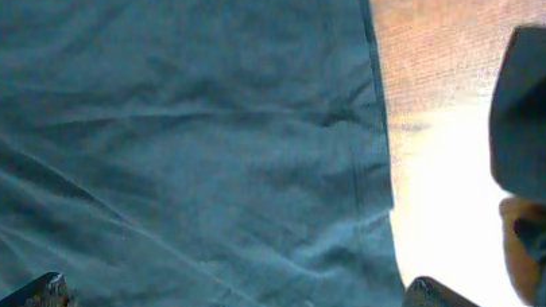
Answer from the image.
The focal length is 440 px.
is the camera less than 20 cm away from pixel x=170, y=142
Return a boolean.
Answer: false
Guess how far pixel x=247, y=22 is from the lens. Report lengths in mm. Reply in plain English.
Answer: Along the camera's viewing axis, pixel x=247, y=22 is 306 mm out.
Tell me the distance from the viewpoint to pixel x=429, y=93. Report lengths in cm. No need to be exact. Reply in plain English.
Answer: Pixel x=429, y=93 appears at a camera distance of 30 cm.
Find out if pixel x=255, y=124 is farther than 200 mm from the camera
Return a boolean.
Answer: true
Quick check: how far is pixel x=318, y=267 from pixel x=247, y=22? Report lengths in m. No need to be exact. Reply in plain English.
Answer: Between pixel x=318, y=267 and pixel x=247, y=22, the distance is 0.20 m.
